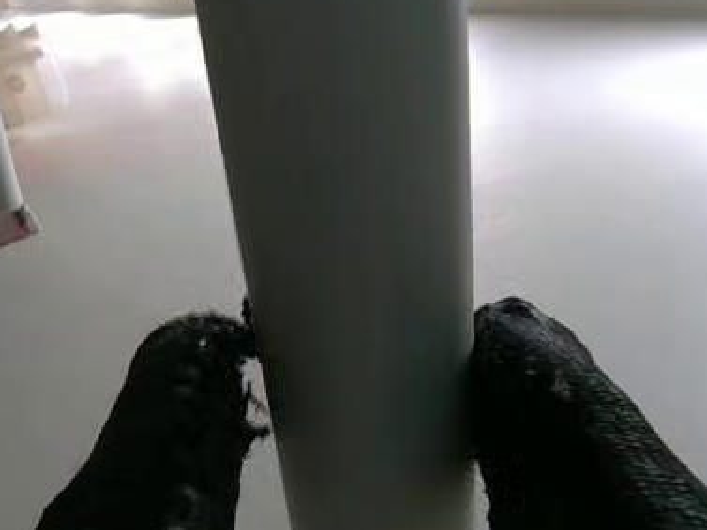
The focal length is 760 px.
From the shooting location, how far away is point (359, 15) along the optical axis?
0.070 metres

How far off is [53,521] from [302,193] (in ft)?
0.127

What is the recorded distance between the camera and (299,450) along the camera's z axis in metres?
0.093

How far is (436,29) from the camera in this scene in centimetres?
7.3

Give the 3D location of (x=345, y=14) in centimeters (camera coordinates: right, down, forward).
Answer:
(-0.1, -2.3, 7.0)

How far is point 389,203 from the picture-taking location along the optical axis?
7.7 cm

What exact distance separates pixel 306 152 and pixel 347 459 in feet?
0.121

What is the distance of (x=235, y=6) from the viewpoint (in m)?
0.073

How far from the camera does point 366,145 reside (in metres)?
0.074

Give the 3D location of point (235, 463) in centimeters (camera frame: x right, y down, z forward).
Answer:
(-1.2, 2.0, 7.4)

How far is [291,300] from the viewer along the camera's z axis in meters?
0.084

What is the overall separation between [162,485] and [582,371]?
0.042m

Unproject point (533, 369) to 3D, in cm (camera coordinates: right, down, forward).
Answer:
(1.8, 1.1, 7.9)

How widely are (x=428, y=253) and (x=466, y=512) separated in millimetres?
37

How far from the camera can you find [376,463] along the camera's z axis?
0.089 meters

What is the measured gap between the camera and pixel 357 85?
72 mm
